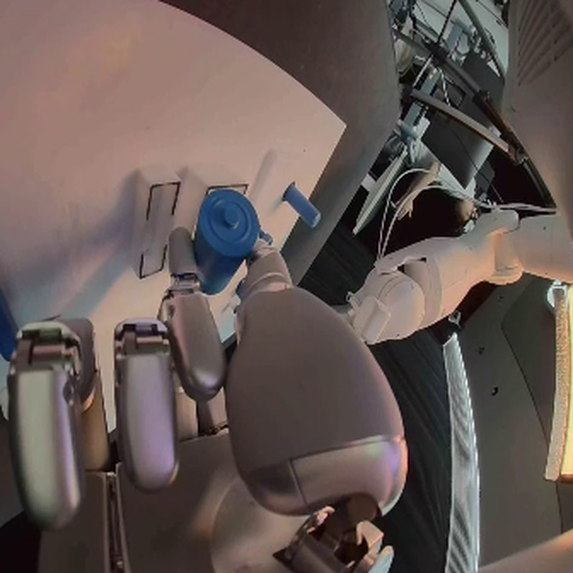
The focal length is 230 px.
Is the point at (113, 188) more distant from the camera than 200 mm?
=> No
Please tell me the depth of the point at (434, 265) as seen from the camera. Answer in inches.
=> I'd say 13.4 in.
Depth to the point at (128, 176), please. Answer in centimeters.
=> I'd estimate 8.8 cm.
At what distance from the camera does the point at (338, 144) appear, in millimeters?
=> Estimated at 310 mm.
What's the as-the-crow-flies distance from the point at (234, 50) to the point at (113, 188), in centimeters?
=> 8.5 cm
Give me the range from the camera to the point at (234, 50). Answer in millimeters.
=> Its depth is about 96 mm.
